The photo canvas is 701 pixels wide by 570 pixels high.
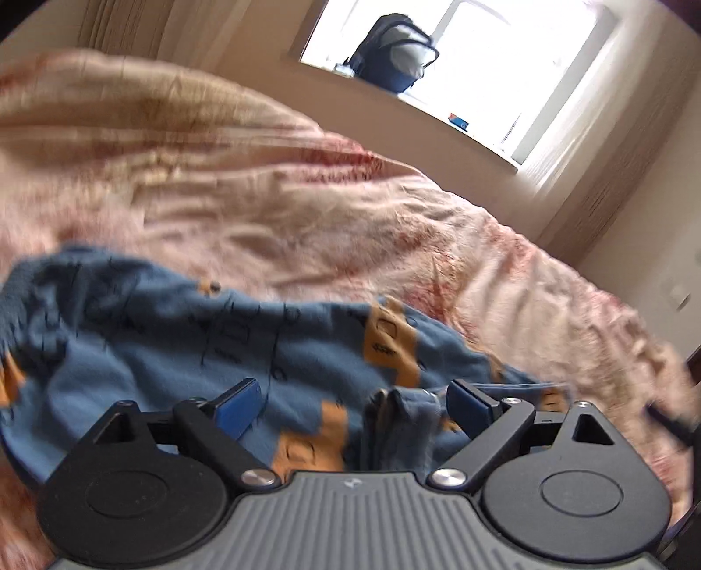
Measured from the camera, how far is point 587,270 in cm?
149.3

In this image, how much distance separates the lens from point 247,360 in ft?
0.56

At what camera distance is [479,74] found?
170.7 cm

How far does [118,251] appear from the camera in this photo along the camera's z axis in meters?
0.17

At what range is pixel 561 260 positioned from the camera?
156.0cm

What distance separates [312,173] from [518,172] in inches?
61.76

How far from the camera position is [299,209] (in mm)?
270

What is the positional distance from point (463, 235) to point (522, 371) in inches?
7.09

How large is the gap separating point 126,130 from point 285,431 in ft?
1.08

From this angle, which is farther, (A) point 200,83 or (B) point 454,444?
(A) point 200,83

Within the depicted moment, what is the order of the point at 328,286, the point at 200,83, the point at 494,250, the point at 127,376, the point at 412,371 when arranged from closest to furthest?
the point at 127,376, the point at 412,371, the point at 328,286, the point at 200,83, the point at 494,250

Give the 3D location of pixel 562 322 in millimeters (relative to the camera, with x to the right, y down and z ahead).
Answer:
(281, 23, 376)

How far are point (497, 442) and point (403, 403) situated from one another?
0.10 m

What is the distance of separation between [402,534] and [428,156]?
5.499 ft

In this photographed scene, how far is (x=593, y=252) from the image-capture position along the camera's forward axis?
1473mm

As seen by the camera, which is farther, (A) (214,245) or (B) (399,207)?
(B) (399,207)

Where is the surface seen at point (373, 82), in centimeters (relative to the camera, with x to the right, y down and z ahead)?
(9.7, -112.0, 136.5)

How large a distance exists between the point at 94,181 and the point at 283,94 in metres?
1.42

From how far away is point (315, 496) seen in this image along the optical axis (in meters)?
0.06

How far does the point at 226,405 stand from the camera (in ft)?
0.34

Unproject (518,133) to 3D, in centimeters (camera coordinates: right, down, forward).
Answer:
(116.1, -121.7, 186.3)

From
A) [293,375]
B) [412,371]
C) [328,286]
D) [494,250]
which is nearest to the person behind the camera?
[293,375]

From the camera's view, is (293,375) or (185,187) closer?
(293,375)
